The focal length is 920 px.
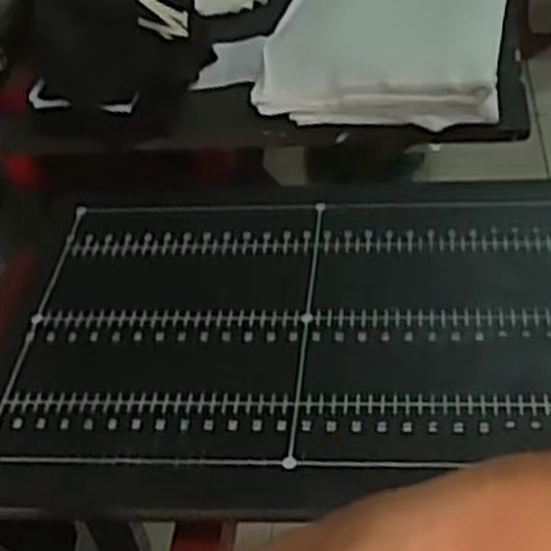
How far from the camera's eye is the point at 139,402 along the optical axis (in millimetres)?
773

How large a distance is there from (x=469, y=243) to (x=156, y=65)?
44.1 cm

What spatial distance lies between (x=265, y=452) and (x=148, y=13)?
0.580m

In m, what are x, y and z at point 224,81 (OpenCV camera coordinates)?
(-0.062, -0.242, 1.180)

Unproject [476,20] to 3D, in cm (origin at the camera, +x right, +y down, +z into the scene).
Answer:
(28.9, -36.4, 133.4)

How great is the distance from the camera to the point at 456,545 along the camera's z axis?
0.376 metres

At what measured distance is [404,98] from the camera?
101.9 cm

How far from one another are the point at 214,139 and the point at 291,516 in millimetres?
544

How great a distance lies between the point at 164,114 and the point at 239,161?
179mm

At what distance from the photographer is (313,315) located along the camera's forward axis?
0.836m

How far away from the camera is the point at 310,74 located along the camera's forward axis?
1.082m

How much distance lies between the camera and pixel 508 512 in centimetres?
38.0

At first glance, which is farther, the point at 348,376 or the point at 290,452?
the point at 348,376

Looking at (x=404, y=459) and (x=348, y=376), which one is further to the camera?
(x=348, y=376)

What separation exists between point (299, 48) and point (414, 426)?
54.7 centimetres

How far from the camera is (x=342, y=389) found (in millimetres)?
795

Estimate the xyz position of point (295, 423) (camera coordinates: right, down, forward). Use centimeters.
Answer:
(1.7, 12.0, 73.8)

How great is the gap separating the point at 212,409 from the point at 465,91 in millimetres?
471

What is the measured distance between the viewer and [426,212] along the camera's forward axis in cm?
91.1

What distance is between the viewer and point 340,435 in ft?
2.367
